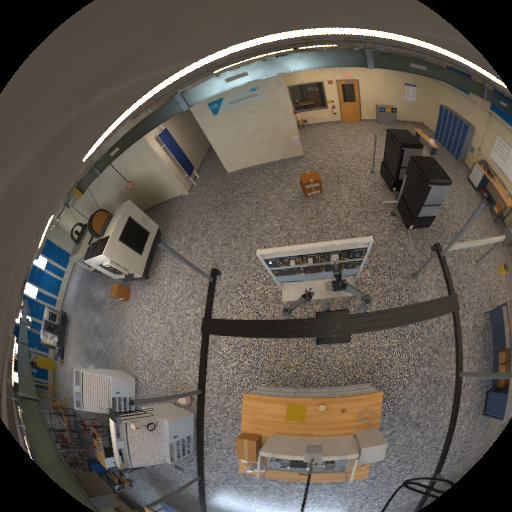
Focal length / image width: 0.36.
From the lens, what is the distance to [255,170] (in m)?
6.009

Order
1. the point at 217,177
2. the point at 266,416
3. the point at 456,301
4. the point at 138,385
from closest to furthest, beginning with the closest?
the point at 456,301 → the point at 266,416 → the point at 138,385 → the point at 217,177

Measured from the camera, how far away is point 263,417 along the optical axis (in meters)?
1.881

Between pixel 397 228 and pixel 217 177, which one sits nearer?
pixel 397 228

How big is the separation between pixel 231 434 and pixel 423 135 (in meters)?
10.989

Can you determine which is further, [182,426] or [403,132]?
[403,132]

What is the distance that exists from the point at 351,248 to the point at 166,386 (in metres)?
5.010

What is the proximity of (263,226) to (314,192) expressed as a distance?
5.460ft

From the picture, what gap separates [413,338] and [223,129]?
726.3 cm

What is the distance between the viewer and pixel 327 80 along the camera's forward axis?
4486 millimetres

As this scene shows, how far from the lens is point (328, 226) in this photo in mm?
4032

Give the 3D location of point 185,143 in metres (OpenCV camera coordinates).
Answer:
(-3.080, -4.915, 6.513)

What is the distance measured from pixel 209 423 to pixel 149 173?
8109 millimetres

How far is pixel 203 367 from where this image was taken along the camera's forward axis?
1075 millimetres

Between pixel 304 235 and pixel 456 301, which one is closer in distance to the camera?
pixel 456 301

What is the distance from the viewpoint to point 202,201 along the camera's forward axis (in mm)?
6173

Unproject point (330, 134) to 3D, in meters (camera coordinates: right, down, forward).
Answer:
(3.024, -4.932, 5.836)

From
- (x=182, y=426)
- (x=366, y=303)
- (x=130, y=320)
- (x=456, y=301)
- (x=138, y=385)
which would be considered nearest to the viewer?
(x=456, y=301)

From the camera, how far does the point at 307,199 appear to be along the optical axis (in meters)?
4.614

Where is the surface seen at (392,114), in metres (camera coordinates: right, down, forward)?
(6.075, -6.298, 4.706)

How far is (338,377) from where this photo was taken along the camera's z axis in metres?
2.539

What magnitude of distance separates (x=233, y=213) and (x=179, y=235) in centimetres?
203.0

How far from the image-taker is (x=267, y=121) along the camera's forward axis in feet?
14.609
